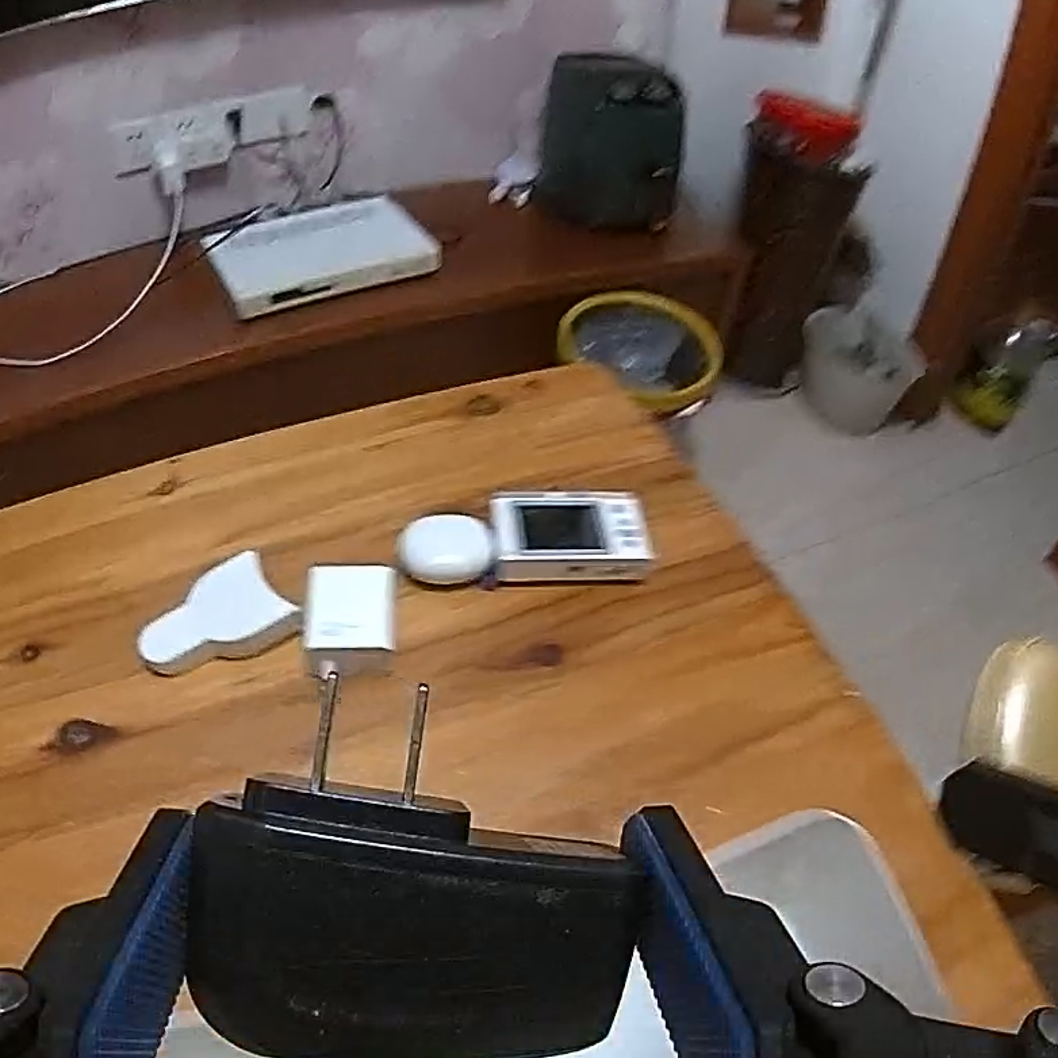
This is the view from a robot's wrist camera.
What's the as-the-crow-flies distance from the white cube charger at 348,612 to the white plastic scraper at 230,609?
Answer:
around 0.064 metres
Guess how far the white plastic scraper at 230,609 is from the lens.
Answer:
around 0.437 metres
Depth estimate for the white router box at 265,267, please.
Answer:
around 1.136 metres
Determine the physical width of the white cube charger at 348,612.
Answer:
around 0.047 metres
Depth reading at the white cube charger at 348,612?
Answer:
around 0.430 metres
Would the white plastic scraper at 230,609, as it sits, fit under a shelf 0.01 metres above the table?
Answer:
no
